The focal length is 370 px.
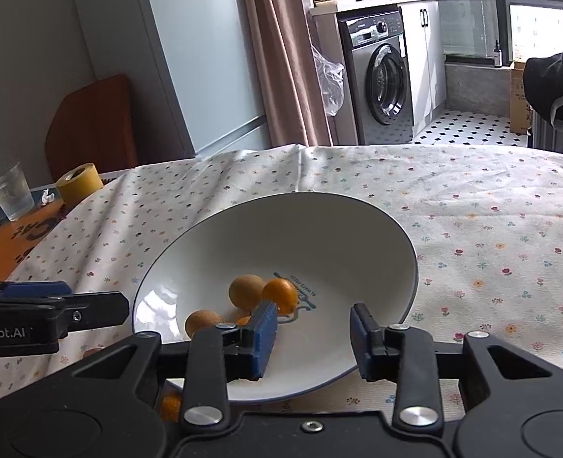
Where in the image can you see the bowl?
[302,232]

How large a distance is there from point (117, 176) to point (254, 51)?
74.1 cm

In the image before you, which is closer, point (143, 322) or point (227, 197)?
point (143, 322)

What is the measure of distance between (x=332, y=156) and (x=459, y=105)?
2.497 meters

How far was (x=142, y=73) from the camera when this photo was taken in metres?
1.020

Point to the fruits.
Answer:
(202,323)

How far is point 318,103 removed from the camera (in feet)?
4.364

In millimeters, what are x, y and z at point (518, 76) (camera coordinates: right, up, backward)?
(1444, 944, -1771)

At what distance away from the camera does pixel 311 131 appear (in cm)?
135.0

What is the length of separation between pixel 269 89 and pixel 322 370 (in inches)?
45.52

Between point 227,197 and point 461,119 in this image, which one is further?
point 461,119

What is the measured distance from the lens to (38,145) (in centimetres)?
115.9

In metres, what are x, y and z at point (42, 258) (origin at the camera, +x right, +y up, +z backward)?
(-0.338, -0.042, -0.434)

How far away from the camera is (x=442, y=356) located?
0.277ft

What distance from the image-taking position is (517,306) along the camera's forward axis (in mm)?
216

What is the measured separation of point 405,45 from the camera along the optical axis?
1851mm

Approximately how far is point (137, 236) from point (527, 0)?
2.744 m

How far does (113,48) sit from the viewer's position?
1.057 meters

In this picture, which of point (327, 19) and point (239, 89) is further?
point (327, 19)
